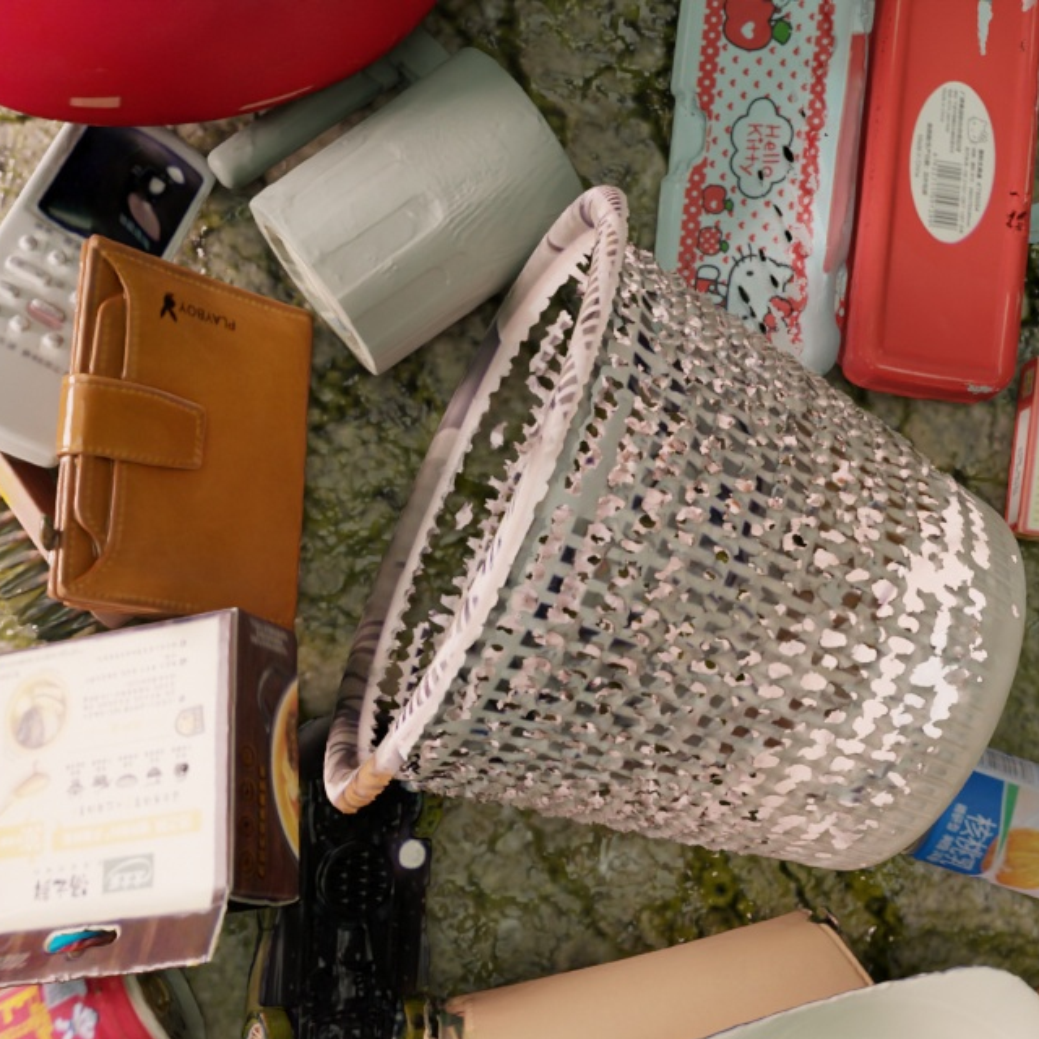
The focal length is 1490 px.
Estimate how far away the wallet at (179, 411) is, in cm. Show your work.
Opposite edges: (134, 250), (109, 625)
Real size ≈ 13.9 cm
Size in pixels = √((134 - 109)² + (625 - 250)²) = 376 px
Distance = focal length · real size / size in pixels = 1490 · 13.9 / 376 = 55.1 cm
